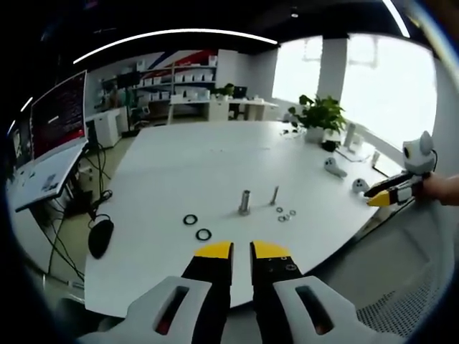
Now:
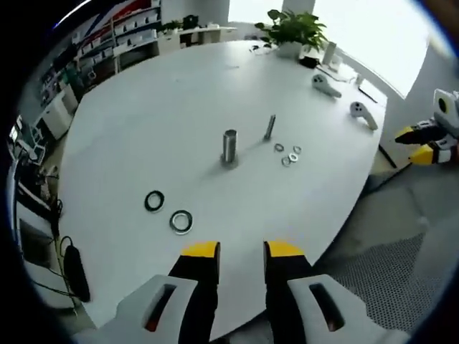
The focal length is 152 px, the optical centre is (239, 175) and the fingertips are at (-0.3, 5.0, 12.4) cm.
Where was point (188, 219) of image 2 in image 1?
[209, 234]
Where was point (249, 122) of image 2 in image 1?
[262, 190]
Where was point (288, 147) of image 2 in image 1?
[286, 210]
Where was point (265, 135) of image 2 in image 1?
[271, 200]
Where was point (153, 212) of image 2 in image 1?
[188, 226]
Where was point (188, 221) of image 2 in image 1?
[208, 235]
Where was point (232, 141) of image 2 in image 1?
[247, 197]
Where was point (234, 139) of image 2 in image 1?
[248, 196]
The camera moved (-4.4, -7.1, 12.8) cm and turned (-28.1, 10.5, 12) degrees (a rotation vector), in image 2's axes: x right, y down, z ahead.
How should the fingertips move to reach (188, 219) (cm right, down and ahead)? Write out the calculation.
Same point in image 1: (209, 234)
Lens distortion: too large to triangulate
Estimated depth ≈ 20.0 cm
Right of the camera ≈ -7.2 cm
Down from the camera ≈ 6.1 cm
From the fingertips = (right, down, depth) - fingertips = (-7.2, 6.1, 20.0) - (-0.3, 5.0, 12.4) = (-6.9, 1.1, 7.6) cm
Between the fingers? no
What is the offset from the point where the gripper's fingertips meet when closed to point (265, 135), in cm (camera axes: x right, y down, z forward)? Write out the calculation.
Same point in image 1: (271, 200)
Lens distortion: small
Corrected for the turn = (271, 200) rotated by (28.1, -10.5, -12) degrees = (240, 119)
Disparity in x = 240 - 265 = -25 px
Pixels from centre = 240 - 239 = 1 px
Depth = (focal length × move right - pixels from centre × move ahead) / disparity = (152 × (-4.4) - 1 × 12.8) / (-25) = (-668.8 - 12.8) / (-25) = -681.6 / (-25) = 27.3 cm
Right of the camera ≈ 4.7 cm
Down from the camera ≈ -7.4 cm
From the fingertips = (right, down, depth) - fingertips = (4.7, -7.4, 27.3) - (-0.3, 5.0, 12.4) = (5.0, -12.4, 14.9) cm
Between the fingers? no
